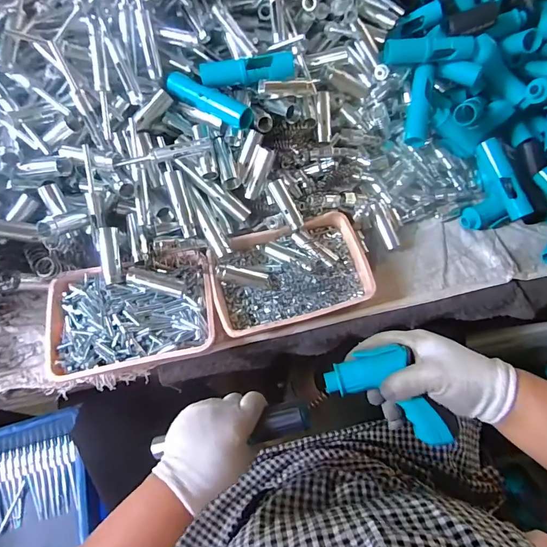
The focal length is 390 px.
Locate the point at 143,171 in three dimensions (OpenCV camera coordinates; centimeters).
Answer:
(-16.5, -12.9, 50.1)

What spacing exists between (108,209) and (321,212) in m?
0.28

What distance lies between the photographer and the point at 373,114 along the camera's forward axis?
0.57m

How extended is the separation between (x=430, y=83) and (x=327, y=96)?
6.39 inches

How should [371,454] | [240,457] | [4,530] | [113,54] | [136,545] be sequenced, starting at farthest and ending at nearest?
[4,530] > [371,454] > [113,54] > [240,457] > [136,545]

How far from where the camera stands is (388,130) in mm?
589

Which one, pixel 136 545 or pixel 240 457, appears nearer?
pixel 136 545

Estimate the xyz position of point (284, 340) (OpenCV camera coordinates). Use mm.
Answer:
(14, 89, 523)

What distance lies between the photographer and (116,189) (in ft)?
1.59

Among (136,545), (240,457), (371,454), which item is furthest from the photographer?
(371,454)

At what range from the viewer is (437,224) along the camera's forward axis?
59.2 cm

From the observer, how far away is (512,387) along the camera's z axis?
1.158 feet

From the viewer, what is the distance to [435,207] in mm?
589

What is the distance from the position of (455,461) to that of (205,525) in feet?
1.16

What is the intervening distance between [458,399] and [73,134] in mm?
536

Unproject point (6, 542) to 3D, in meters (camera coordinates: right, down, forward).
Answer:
(-0.471, 0.474, 0.705)

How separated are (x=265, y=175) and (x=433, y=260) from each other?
0.27 meters

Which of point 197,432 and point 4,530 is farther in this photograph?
point 4,530

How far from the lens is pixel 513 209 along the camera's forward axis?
54.9 centimetres

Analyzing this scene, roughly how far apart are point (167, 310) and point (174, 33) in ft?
1.15

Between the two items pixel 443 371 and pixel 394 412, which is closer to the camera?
pixel 443 371

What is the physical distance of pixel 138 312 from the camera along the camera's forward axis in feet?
1.62

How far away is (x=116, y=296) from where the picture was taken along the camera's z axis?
50.1cm
